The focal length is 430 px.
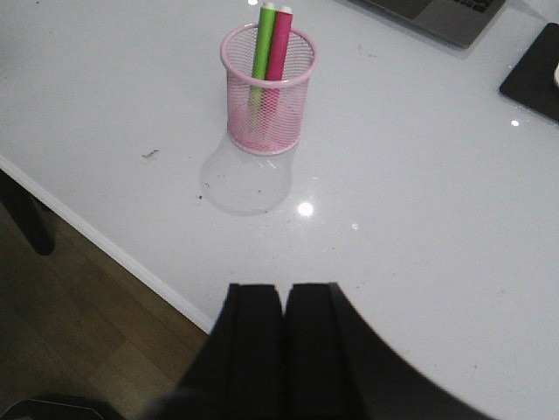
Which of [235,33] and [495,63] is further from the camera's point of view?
[495,63]

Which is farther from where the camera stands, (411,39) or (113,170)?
(411,39)

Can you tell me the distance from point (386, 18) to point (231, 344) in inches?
24.16

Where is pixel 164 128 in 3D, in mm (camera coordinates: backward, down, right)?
(-466, -77, -121)

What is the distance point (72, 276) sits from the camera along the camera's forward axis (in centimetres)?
116.2

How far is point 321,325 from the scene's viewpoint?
0.321 ft

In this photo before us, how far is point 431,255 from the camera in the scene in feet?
1.319

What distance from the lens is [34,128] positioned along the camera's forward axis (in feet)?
1.486

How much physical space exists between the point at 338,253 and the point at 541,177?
0.250 meters

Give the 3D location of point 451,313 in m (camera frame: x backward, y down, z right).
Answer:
(-0.372, 0.097, 0.150)

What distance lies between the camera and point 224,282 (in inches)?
14.64

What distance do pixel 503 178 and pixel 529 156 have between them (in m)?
0.053

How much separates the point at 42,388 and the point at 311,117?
94.3 cm

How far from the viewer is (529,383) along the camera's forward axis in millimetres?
344

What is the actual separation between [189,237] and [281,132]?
13.8 centimetres

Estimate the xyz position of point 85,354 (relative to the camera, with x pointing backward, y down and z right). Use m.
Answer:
(-1.055, 0.376, -0.466)

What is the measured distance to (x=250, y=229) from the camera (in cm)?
40.4

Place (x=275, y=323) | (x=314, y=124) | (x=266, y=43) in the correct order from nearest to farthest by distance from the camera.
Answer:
(x=275, y=323) → (x=266, y=43) → (x=314, y=124)

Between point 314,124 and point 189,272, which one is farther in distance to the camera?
point 314,124

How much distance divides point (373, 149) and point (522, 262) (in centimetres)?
18.1

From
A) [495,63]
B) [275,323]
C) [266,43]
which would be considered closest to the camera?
[275,323]

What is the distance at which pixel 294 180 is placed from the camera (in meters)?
0.440

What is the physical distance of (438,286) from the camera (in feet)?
1.262
